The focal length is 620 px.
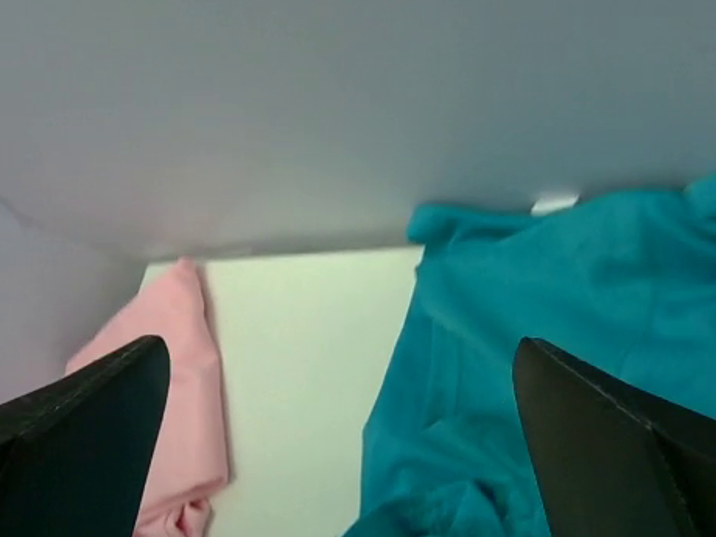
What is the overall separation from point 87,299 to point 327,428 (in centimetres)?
39.6

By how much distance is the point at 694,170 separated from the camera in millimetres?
270

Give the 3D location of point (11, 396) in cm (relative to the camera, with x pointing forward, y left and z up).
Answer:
(60.9, 35.2, -13.0)

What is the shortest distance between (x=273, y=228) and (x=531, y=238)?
0.225 m

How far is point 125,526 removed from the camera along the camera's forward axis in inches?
4.71

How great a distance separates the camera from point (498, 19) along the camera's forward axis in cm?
21.0

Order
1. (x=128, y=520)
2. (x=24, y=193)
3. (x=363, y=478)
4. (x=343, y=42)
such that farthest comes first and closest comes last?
1. (x=24, y=193)
2. (x=363, y=478)
3. (x=343, y=42)
4. (x=128, y=520)

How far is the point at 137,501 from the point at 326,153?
24.7 centimetres

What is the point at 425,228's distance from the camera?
368 millimetres

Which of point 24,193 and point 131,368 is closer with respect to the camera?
point 131,368

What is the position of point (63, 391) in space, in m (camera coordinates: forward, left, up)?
(0.104, 0.051, -0.021)

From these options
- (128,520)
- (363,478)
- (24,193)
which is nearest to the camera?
(128,520)

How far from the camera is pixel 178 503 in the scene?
442 mm

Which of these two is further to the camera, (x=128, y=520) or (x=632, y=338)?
(x=632, y=338)

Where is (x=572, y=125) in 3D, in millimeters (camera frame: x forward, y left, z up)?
(260, -90, 61)

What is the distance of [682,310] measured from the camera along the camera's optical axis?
262 millimetres

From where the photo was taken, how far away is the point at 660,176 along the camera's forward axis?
283 mm

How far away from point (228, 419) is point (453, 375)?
21.0 cm

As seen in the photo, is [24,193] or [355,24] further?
[24,193]

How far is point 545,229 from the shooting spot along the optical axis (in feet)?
1.031

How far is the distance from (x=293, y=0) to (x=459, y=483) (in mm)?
227

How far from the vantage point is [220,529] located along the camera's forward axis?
1.395 feet

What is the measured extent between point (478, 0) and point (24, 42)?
0.771 feet
